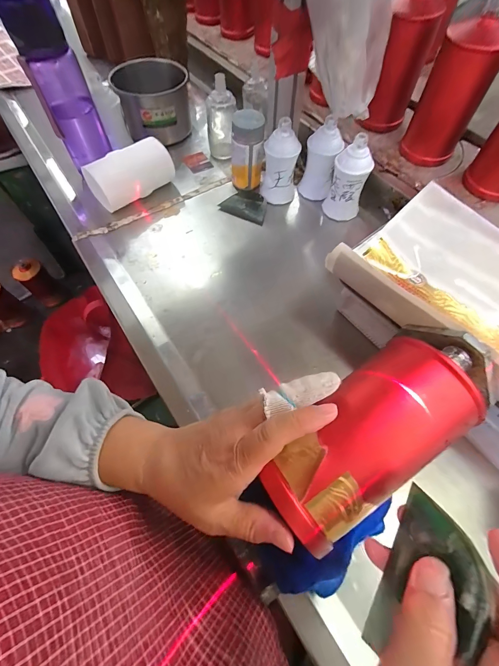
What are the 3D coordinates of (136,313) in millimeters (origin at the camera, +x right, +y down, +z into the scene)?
(-153, -27, 405)

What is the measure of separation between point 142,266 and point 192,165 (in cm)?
26.1

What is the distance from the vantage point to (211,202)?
1.707 ft

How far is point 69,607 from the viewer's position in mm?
160

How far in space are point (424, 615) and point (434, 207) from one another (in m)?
0.444

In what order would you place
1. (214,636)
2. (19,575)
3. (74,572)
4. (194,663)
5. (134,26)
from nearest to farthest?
(19,575)
(74,572)
(194,663)
(214,636)
(134,26)

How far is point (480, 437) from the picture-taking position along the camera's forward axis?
0.315m

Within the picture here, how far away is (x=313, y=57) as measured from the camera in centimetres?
47.2

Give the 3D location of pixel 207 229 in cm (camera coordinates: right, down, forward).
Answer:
(-7.0, -17.2, 50.0)

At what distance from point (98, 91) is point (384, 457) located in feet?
2.163

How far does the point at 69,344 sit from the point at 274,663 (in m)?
0.838

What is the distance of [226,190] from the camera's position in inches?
21.23

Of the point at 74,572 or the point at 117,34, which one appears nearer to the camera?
the point at 74,572

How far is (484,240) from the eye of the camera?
0.394 m

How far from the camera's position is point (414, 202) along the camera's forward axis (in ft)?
1.382

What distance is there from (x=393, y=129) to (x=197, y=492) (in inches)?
27.09

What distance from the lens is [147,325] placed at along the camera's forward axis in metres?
0.398

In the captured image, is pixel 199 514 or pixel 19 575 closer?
pixel 19 575

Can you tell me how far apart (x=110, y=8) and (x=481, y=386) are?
1.021 metres

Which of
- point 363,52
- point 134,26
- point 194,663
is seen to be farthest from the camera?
point 134,26

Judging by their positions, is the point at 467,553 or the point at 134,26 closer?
the point at 467,553

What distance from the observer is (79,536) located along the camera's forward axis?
0.196 metres

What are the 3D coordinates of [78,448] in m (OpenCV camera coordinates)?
(-0.137, 0.093, 0.240)
